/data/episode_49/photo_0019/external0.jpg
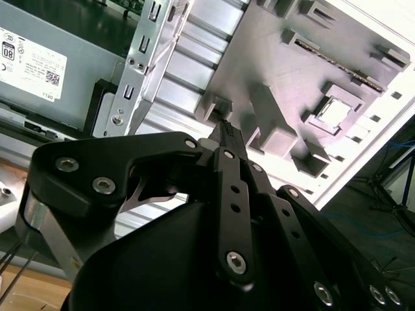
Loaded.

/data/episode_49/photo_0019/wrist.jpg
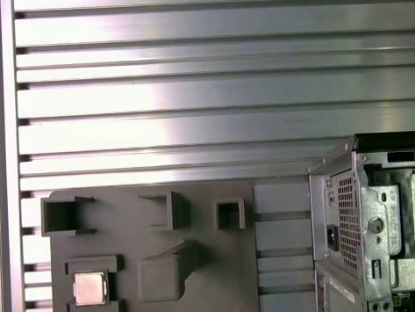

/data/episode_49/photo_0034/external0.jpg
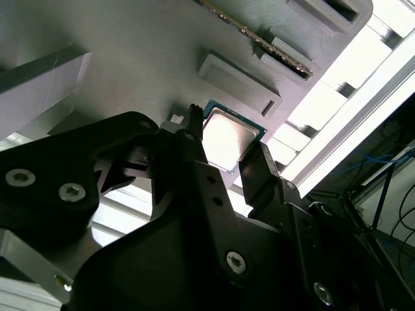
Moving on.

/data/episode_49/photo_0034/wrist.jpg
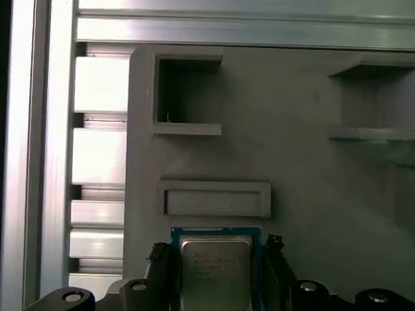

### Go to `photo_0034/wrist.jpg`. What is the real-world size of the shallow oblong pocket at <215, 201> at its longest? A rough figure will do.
The true length of the shallow oblong pocket at <215, 201>, not its pixel size, is 57 mm.

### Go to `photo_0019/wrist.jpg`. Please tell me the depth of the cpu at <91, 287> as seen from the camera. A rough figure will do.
The cpu at <91, 287> has a depth from the camera of 358 mm.

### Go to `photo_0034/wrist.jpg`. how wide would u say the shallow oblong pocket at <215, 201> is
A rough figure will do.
Edge to edge, the shallow oblong pocket at <215, 201> spans 18 mm.

